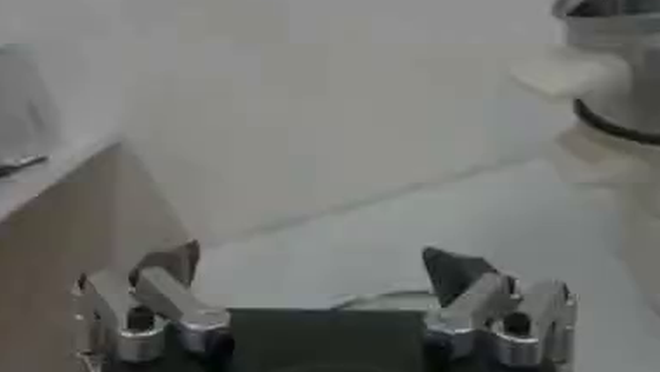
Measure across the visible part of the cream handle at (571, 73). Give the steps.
Physical span ≈ 7.4 cm
Endpoints: (511, 73), (629, 73)
Span in the image = 629 − 511 = 118 px
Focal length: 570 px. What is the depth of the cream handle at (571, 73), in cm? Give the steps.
Depth = focal length × physical span ÷ span in the image = 570 × 7.4 ÷ 118 = 35.7 cm
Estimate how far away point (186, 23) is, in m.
0.764
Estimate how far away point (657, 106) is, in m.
0.306
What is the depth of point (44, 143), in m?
0.830
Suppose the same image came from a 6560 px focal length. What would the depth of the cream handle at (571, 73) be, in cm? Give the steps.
Depth = focal length × physical span ÷ span in the image = 6560 × 7.4 ÷ 118 = 411.4 cm
